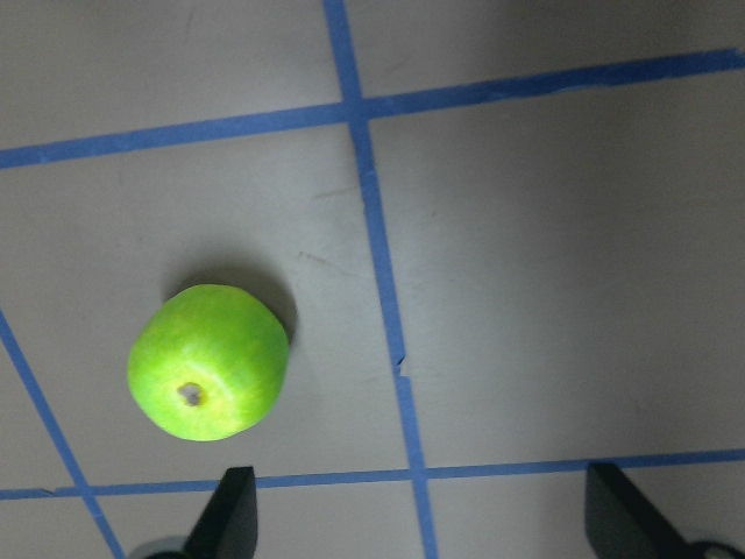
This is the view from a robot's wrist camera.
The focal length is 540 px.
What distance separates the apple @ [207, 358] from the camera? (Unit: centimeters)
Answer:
25
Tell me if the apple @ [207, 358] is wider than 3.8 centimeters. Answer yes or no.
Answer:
Yes
